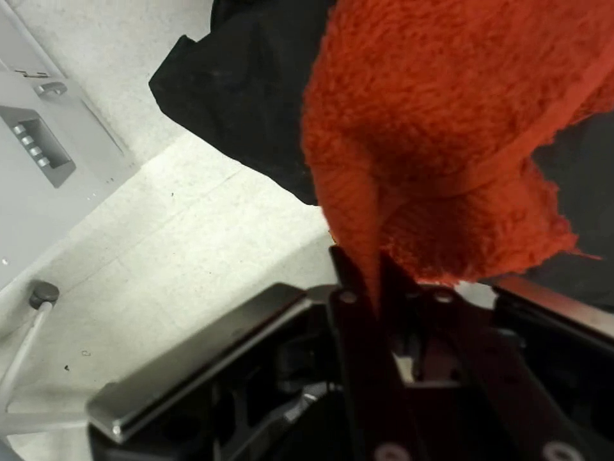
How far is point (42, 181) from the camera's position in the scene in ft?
2.05

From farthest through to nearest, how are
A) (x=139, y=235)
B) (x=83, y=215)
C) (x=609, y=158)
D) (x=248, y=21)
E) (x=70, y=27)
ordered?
(x=139, y=235)
(x=70, y=27)
(x=83, y=215)
(x=609, y=158)
(x=248, y=21)

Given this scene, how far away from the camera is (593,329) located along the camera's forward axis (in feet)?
0.36

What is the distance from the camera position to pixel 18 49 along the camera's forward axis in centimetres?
84.4

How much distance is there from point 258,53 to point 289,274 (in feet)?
3.58

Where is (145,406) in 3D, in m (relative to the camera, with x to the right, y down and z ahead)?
(-0.029, 0.032, 0.083)

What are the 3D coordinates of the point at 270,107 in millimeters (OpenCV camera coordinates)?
(-16, -55, 211)

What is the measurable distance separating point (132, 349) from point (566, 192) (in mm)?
1249

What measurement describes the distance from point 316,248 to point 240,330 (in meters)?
1.16

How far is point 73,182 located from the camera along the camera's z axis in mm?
715

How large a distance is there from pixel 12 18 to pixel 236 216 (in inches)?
25.15

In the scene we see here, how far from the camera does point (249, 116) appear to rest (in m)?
0.22

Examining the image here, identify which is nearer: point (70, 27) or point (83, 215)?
point (83, 215)

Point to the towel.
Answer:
(436, 127)

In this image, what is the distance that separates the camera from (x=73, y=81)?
103.7 cm

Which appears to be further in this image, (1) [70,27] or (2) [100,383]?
(2) [100,383]

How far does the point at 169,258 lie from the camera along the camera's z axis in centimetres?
121.9

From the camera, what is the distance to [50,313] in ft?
4.00
